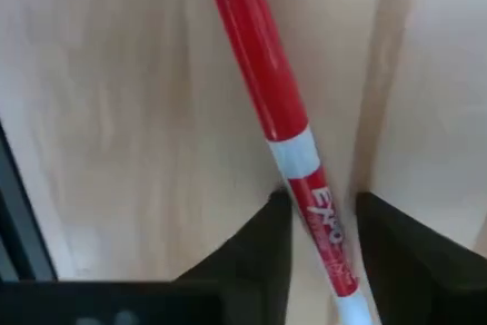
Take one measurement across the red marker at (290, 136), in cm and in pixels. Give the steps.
Physical size ≈ 1.0 cm
Edge pixels: (269, 144), (310, 130)
Size in pixels = √((310 - 269)² + (144 - 130)²) = 43 px
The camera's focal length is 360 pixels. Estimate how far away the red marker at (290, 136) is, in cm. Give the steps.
Depth = focal length · physical size / size in pixels = 360 · 1.0 / 43 = 8.4 cm
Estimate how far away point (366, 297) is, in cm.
12.3
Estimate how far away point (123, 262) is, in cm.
11.9
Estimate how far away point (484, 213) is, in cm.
9.9
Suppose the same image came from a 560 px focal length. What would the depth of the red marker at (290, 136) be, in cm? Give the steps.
Depth = focal length · physical size / size in pixels = 560 · 1.0 / 43 = 13.0 cm
